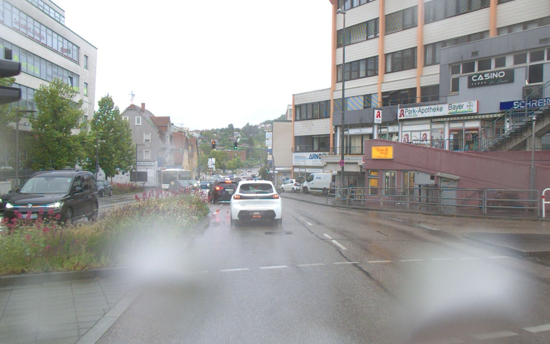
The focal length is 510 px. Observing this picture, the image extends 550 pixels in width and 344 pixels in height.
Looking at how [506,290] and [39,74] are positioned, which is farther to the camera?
[39,74]

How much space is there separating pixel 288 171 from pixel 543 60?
160 ft

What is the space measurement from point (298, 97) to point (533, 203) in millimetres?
43501

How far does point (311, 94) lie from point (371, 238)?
1926 inches

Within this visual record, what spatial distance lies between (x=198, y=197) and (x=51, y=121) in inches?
1380

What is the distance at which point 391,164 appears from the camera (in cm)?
2912

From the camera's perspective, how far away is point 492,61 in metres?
35.4

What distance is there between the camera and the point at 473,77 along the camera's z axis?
3604cm

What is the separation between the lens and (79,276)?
7.73m

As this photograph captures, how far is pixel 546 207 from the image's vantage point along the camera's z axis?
21758 mm

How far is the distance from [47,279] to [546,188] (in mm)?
20711

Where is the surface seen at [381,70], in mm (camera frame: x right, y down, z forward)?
(10758, -9773, 51799)

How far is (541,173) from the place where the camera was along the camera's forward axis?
22.0m

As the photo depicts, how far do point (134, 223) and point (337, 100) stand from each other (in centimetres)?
4833

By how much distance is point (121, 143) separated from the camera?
226ft

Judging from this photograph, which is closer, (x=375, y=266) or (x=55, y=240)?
(x=55, y=240)

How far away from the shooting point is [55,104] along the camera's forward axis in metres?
51.5

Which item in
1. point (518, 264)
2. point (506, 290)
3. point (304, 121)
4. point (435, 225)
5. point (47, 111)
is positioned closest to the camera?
point (506, 290)

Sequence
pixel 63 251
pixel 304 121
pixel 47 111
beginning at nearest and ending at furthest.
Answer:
pixel 63 251
pixel 47 111
pixel 304 121

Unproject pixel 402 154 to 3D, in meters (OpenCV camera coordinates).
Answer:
(7.11, -0.94, 28.47)

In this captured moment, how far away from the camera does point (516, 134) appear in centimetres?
2750

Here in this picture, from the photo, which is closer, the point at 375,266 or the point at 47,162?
the point at 375,266

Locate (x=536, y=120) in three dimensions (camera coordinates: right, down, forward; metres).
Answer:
(13.55, -2.54, 26.44)
